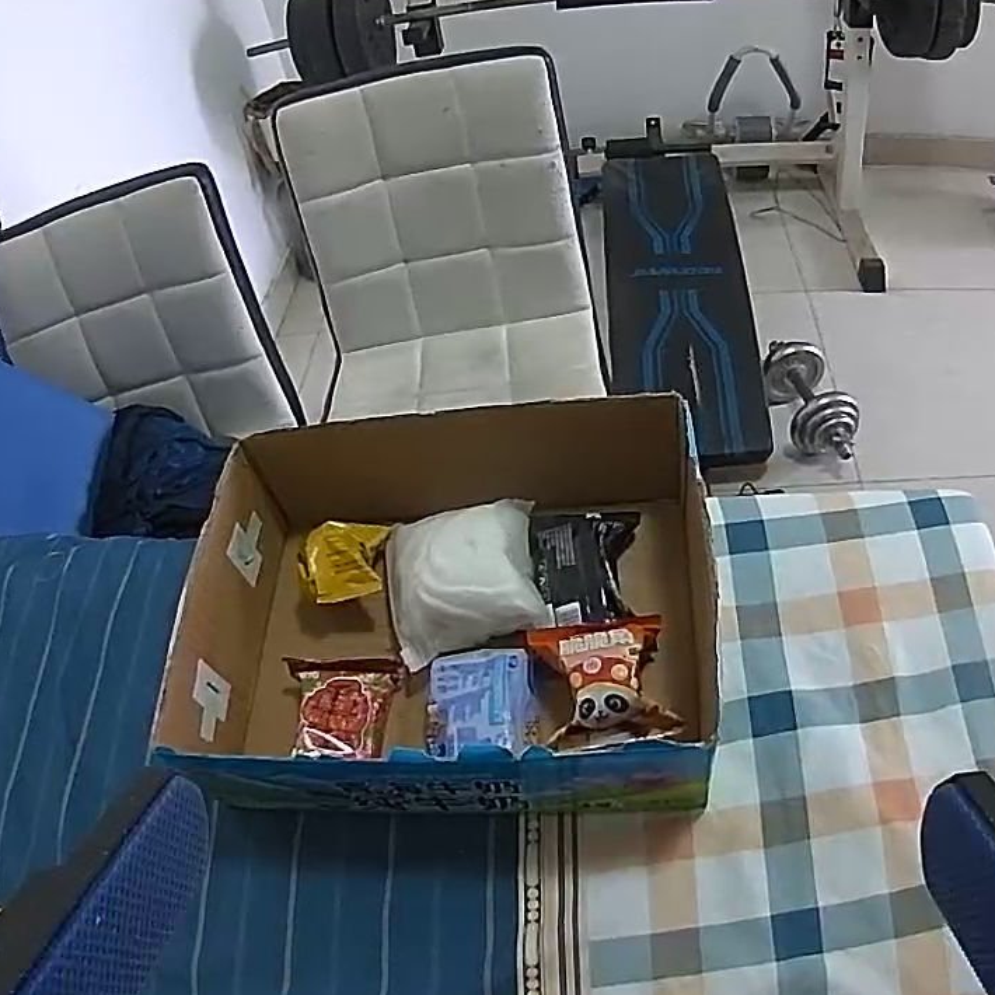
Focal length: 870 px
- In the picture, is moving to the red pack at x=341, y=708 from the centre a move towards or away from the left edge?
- Towards
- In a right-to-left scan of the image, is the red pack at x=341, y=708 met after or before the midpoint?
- After
